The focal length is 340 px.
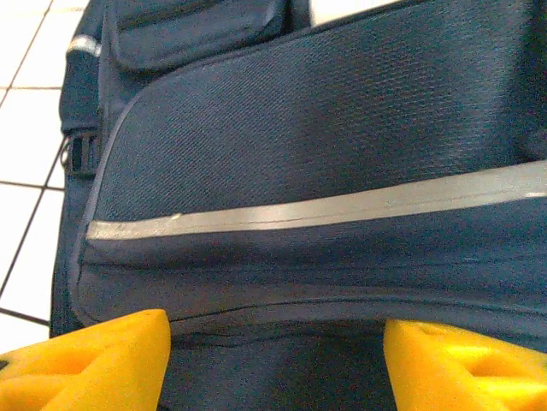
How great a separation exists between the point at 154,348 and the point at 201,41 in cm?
16.8

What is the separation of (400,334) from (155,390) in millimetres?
63

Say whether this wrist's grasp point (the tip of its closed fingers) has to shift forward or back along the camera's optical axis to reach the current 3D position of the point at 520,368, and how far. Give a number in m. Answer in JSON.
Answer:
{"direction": "back", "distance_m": 0.029}

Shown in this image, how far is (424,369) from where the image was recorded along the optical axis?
0.239 ft

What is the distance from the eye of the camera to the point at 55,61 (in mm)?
334

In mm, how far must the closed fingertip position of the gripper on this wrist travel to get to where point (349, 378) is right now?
50

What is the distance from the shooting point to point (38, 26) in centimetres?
36.1

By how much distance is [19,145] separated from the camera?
1.006 ft

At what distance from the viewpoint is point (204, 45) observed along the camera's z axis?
189mm

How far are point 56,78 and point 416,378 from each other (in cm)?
38.3

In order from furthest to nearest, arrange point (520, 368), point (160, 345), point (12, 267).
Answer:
point (12, 267) > point (160, 345) > point (520, 368)

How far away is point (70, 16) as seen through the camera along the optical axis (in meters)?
0.353

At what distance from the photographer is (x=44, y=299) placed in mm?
246

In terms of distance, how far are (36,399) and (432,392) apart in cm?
7.6

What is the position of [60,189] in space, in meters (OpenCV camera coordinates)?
(-0.174, -0.015, 0.276)

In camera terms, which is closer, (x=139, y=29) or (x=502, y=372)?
(x=502, y=372)

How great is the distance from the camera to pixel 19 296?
25.2 centimetres

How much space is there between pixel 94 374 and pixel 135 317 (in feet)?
0.082

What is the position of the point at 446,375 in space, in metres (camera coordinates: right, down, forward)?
(0.033, 0.032, 0.064)

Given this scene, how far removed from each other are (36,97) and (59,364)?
1.124 feet

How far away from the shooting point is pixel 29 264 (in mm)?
260

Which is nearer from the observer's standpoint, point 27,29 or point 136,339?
point 136,339

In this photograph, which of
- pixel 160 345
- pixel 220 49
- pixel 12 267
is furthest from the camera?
pixel 12 267

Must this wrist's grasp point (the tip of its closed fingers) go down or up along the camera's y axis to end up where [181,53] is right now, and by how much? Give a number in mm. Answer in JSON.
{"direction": "up", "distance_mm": 122}

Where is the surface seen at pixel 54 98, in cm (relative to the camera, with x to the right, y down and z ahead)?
(-20.5, -10.3, 31.5)

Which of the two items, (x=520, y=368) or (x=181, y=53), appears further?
(x=181, y=53)

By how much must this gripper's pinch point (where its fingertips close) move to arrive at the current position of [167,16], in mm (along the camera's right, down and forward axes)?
(-65, -149, 108)
